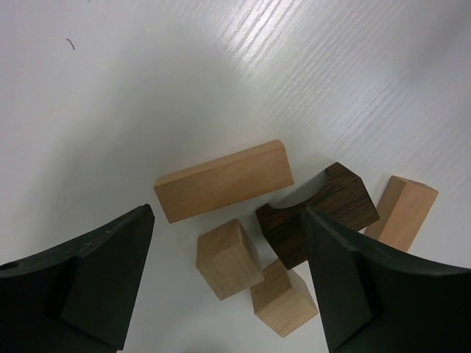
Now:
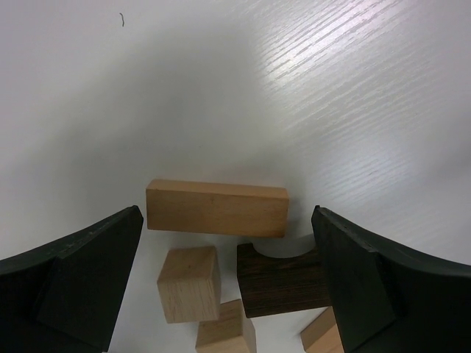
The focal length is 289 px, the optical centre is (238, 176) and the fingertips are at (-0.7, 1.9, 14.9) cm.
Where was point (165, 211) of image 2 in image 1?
[178, 201]
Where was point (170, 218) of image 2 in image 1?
[185, 206]
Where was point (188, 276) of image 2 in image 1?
[221, 250]
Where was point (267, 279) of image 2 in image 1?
[292, 226]
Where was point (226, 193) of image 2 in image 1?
[225, 163]
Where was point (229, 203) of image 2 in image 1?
[232, 171]
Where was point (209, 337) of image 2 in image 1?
[263, 300]
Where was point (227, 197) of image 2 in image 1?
[227, 167]
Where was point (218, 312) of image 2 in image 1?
[261, 273]
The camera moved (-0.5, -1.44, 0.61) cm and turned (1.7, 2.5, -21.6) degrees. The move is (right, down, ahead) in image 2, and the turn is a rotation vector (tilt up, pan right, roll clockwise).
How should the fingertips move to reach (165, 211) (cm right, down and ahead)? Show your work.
In image 1: (178, 201)
Lens distortion: small
With the camera's turn undone = (178, 201) rotated by (-1.7, -2.5, 21.6) degrees = (158, 183)
Disparity in y = 183 - 211 = -28 px
Pixels from centre = 183 - 176 = 7 px
Depth = (focal length × move down - pixels from centre × move ahead) / disparity = (289 × (-1.44) - 7 × 0.61) / (-28) = (-416.16 - 4.27) / (-28) = -420.43 / (-28) = 15.0 cm
Right of the camera = (x - centre x) × depth / focal length = (165 - 238) × 15.0 / 289 = -3.8 cm
Down from the camera = (y - centre y) × depth / focal length = (211 - 176) × 15.0 / 289 = 1.8 cm
Offset = (right, down, depth) - fingertips = (-3.8, 1.8, 15.0) - (-0.7, 1.9, 14.9) = (-3.1, -0.1, 0.1) cm
Between the fingers? maybe
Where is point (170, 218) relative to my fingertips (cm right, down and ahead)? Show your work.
In image 1: (185, 206)
Lens distortion: small
With the camera's turn undone = (185, 206) rotated by (-1.7, -2.5, 21.6) degrees = (163, 191)
Disparity in y = 191 - 218 = -27 px
Pixels from centre = 191 - 176 = 15 px
Depth = (focal length × move down - pixels from centre × move ahead) / disparity = (289 × (-1.44) - 15 × 0.61) / (-27) = (-416.16 - 9.15) / (-27) = -425.31 / (-27) = 15.8 cm
Right of the camera = (x - centre x) × depth / focal length = (170 - 238) × 15.8 / 289 = -3.7 cm
Down from the camera = (y - centre y) × depth / focal length = (218 - 176) × 15.8 / 289 = 2.3 cm
Offset = (right, down, depth) - fingertips = (-3.7, 2.3, 15.8) - (-0.7, 1.9, 14.9) = (-3.0, 0.4, 0.9) cm
Between the fingers? maybe
